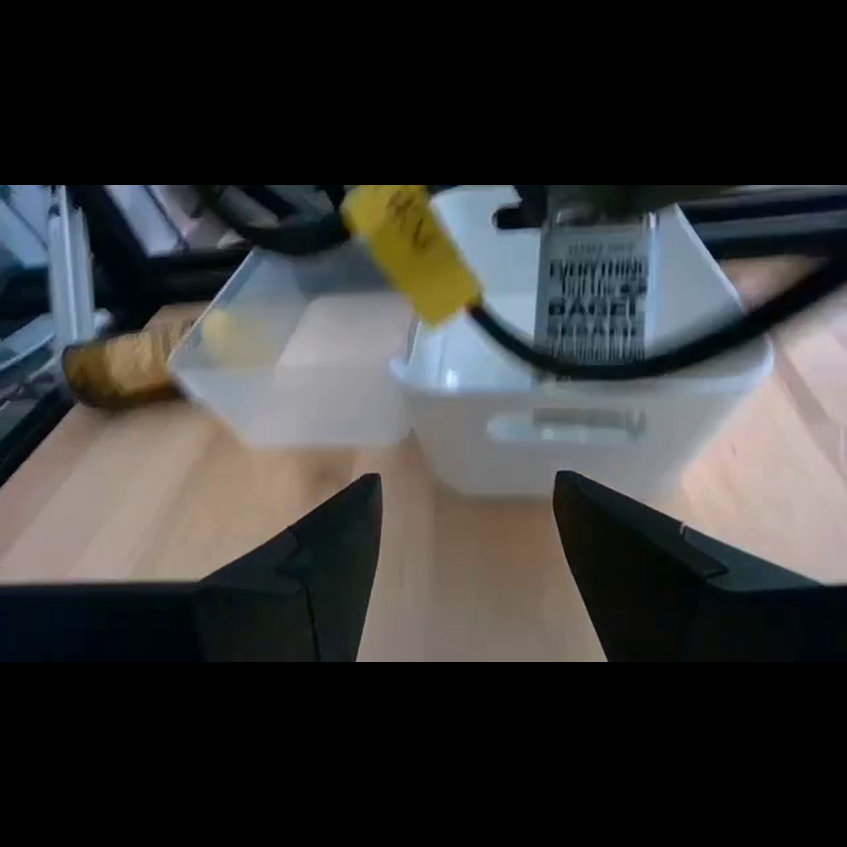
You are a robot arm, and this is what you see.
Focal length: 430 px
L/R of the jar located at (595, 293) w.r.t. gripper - Right
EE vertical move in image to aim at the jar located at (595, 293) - Up
